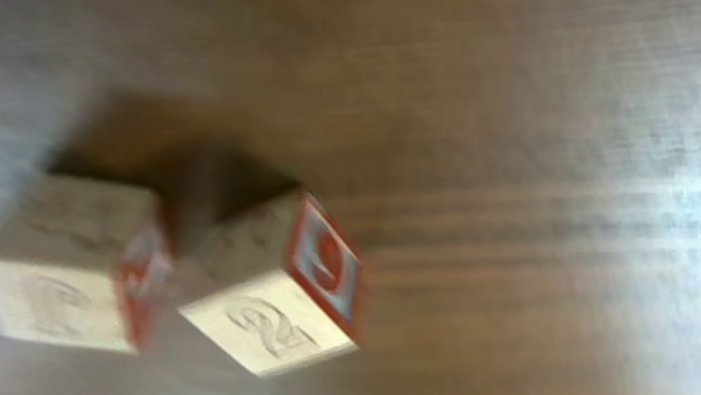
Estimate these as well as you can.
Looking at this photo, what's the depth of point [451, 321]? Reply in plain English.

The distance between the camera and point [451, 321] comes out to 178 mm.

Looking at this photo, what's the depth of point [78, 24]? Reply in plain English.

Point [78, 24] lies at roughly 132 mm from the camera.

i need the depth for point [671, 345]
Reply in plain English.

The distance from the camera to point [671, 345] is 174 mm.

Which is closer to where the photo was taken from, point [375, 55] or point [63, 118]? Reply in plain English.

Looking at point [375, 55] and point [63, 118], the camera sits closer to point [375, 55].

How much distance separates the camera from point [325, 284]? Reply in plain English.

Point [325, 284] sits 148 mm from the camera.

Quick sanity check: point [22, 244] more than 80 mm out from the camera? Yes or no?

Yes.

